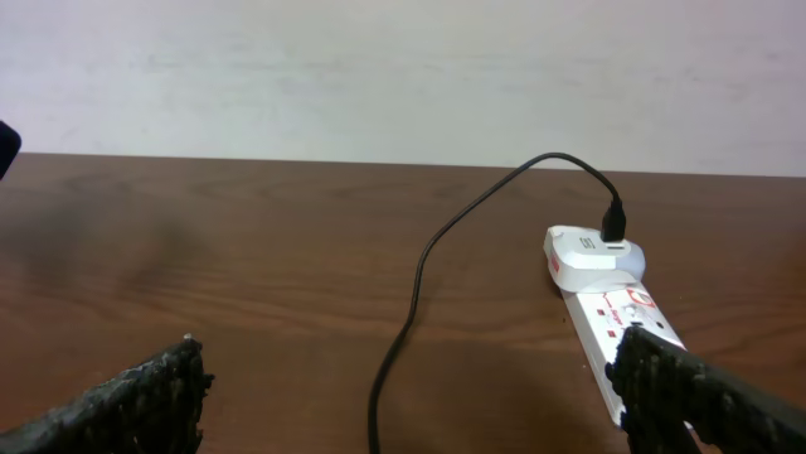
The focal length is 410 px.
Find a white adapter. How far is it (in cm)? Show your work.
Location: (597, 266)
Edges: (575, 330), (651, 298)
Span in pixels = √((651 − 575)² + (330 − 298)²) = 82 px
True span ≈ 6.8 cm
Depth = focal length × true span ÷ span in pixels = 410 × 6.8 ÷ 82 = 34.0 cm
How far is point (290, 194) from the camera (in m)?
0.527
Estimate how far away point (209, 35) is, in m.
0.540
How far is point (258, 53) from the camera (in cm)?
54.5
